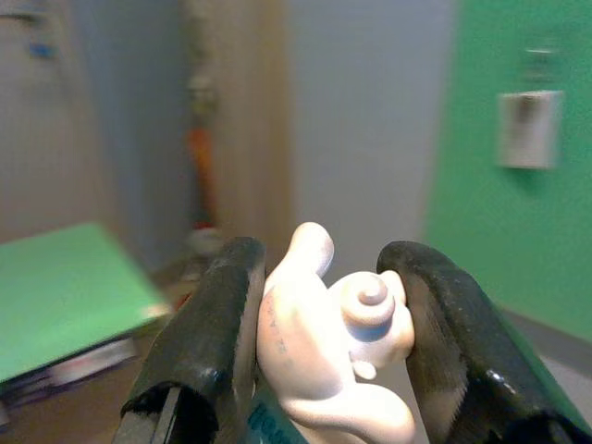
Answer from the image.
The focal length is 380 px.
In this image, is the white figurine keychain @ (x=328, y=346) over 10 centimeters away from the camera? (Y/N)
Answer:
N
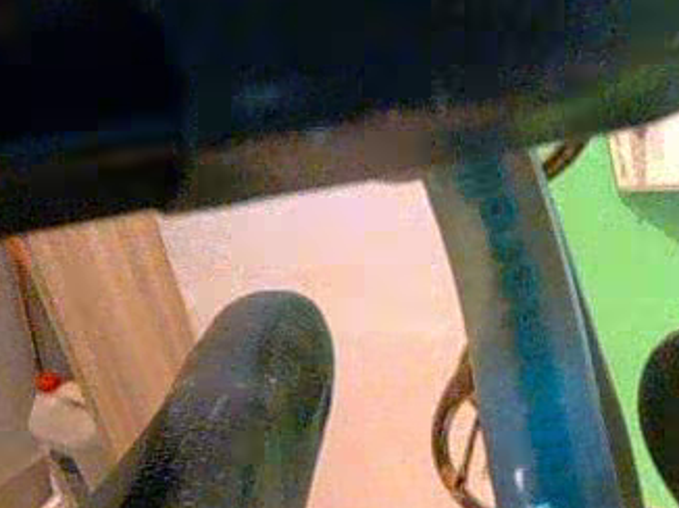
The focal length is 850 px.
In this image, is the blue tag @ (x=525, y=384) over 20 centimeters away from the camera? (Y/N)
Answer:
N
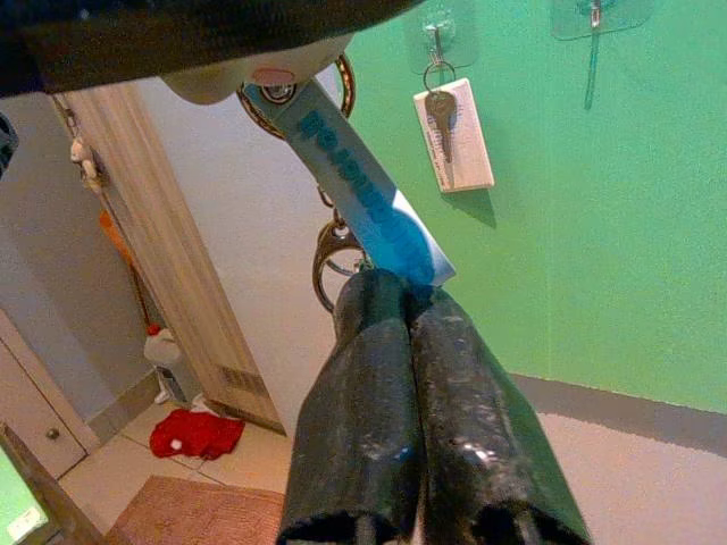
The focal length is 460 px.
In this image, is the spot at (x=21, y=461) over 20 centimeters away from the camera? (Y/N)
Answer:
Y
